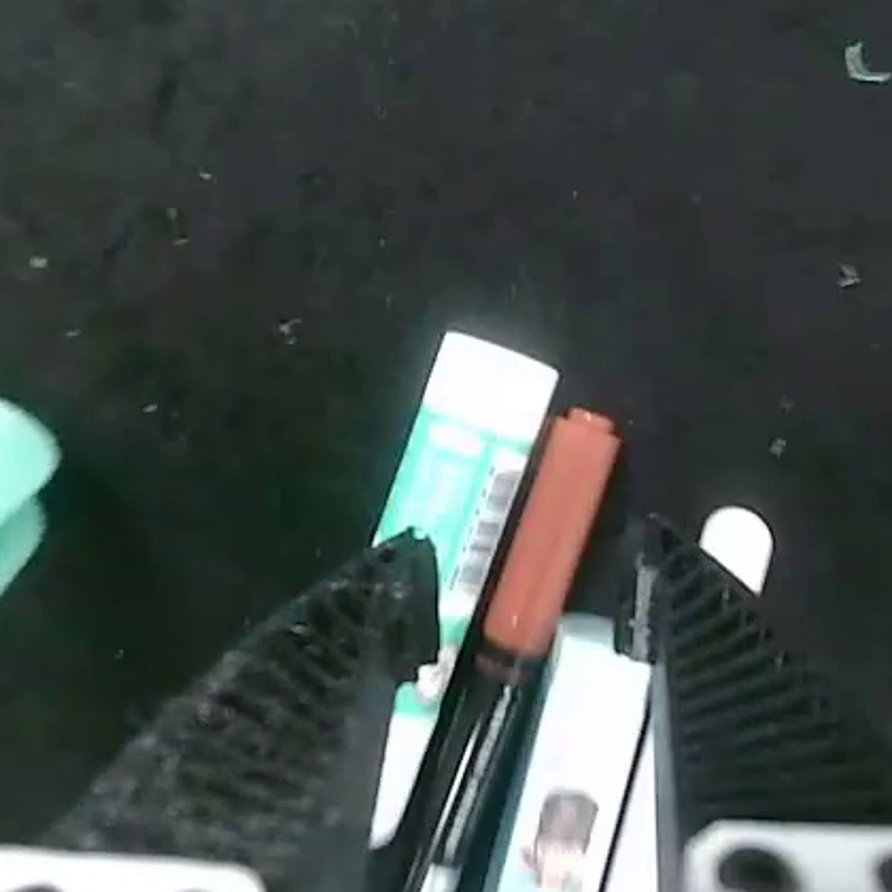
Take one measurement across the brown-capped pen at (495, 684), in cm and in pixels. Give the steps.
Physical size ≈ 1.0 cm
Endpoints: (473, 677), (531, 696)
Apparent size = √((531 - 473)² + (696 - 677)²) = 61 px
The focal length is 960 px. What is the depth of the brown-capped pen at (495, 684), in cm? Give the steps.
Depth = focal length × physical size / apparent size = 960 × 1.0 / 61 = 15.7 cm
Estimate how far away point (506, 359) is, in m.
0.16
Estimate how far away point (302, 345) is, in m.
0.17
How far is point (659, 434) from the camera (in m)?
0.17
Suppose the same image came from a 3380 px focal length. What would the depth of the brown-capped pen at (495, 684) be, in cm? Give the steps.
Depth = focal length × physical size / apparent size = 3380 × 1.0 / 61 = 55.4 cm
